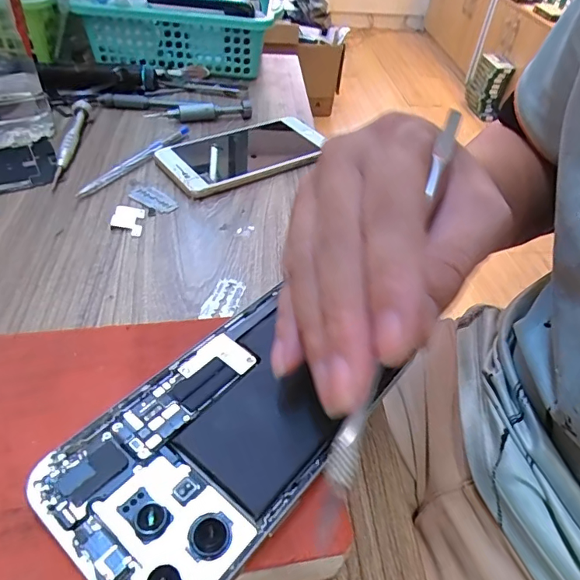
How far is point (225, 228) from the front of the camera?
351 mm

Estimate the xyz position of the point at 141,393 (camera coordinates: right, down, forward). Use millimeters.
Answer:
(-61, 42, 191)

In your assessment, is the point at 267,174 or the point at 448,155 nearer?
the point at 448,155

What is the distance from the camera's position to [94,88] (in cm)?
50.0

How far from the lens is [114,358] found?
0.211 meters

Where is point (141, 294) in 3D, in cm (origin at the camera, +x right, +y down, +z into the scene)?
(-9.5, 0.3, 29.7)

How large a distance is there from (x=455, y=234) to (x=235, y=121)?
35.5 centimetres

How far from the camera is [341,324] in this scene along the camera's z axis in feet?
0.481

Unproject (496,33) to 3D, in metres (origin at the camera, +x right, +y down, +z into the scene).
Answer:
(0.935, -1.164, 2.114)

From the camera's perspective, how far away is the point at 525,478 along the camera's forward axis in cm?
31.8

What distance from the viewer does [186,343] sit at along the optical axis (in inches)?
8.66

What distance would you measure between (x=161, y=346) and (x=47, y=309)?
0.355 feet

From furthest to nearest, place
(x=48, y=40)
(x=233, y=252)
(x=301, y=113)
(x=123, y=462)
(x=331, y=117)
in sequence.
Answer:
1. (x=331, y=117)
2. (x=48, y=40)
3. (x=301, y=113)
4. (x=233, y=252)
5. (x=123, y=462)

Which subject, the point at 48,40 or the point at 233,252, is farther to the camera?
the point at 48,40

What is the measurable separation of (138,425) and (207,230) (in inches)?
7.61

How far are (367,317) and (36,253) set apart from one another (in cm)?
26.4

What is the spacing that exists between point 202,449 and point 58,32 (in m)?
0.568

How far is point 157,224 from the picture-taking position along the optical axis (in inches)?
13.73

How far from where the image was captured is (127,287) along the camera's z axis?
300 millimetres

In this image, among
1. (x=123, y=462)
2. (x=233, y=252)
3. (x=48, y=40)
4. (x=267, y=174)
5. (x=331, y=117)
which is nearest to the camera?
(x=123, y=462)

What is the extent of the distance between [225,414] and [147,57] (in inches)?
19.23

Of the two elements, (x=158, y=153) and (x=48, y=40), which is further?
(x=48, y=40)

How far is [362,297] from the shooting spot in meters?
0.147
